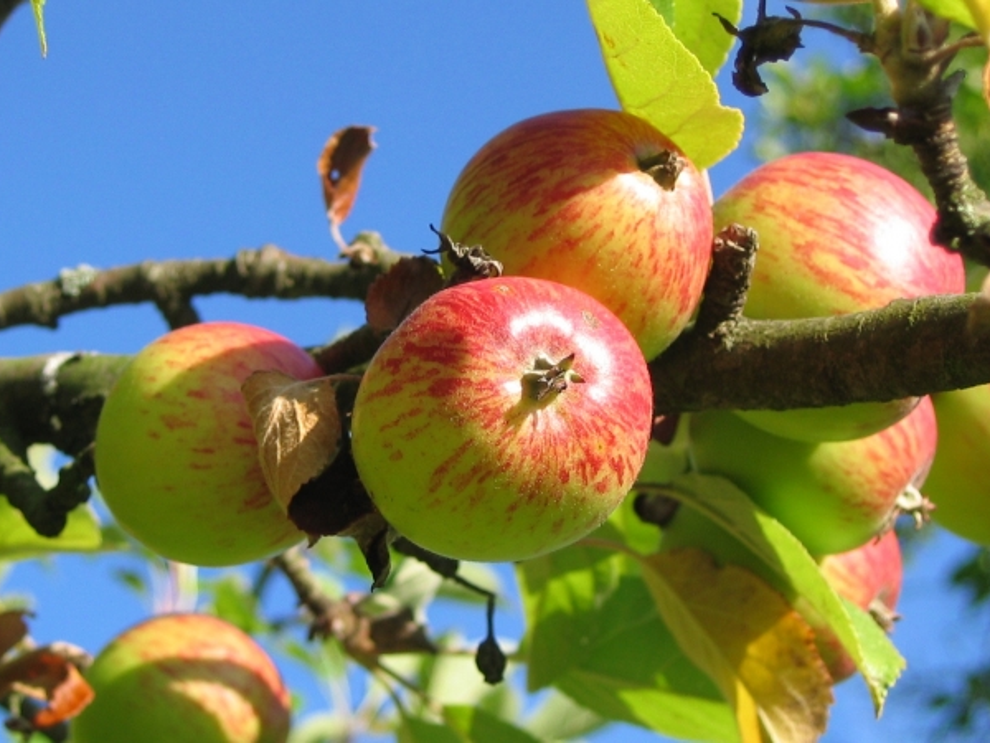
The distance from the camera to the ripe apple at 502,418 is 41.9 cm.
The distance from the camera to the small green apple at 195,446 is 49.5 cm.
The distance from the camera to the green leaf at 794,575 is 52.8 cm.
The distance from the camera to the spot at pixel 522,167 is 48.0 cm.
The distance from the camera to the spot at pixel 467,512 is 42.4 cm.
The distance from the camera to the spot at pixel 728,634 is 56.4 cm.
